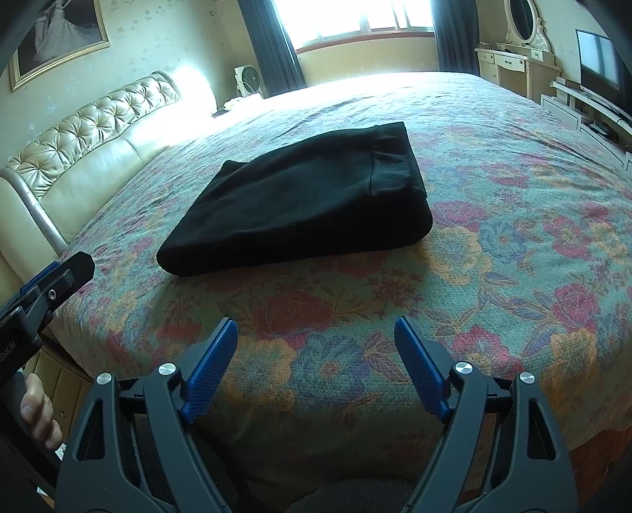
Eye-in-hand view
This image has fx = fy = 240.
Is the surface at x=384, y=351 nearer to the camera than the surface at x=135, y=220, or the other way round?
surface at x=384, y=351
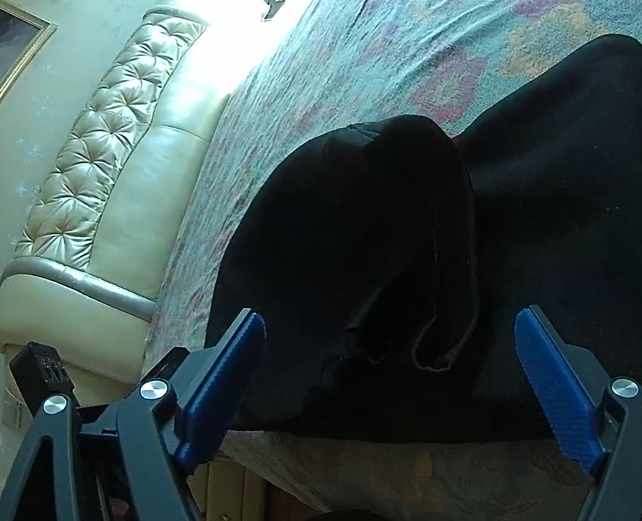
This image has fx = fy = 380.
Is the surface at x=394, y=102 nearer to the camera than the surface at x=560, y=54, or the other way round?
surface at x=560, y=54
